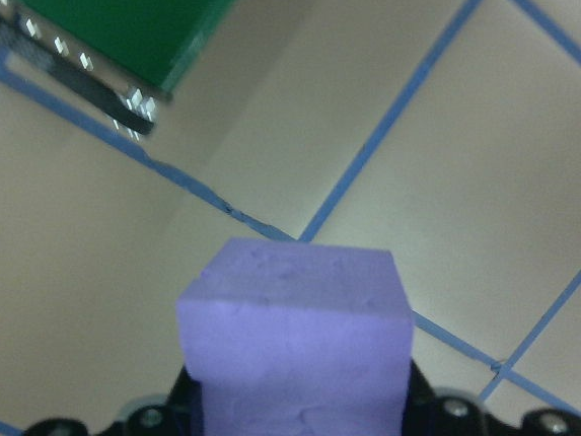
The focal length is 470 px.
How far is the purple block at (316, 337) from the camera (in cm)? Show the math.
Real size ≈ 5.8 cm
Endpoints: (179, 337), (413, 337)
Size in pixels = 413 - 179 = 234 px
Distance from the camera = focal length × real size / size in pixels = 470 × 5.8 / 234 = 11.6 cm
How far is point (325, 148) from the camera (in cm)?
34.0
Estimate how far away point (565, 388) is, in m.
0.443
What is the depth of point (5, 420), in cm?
35.7
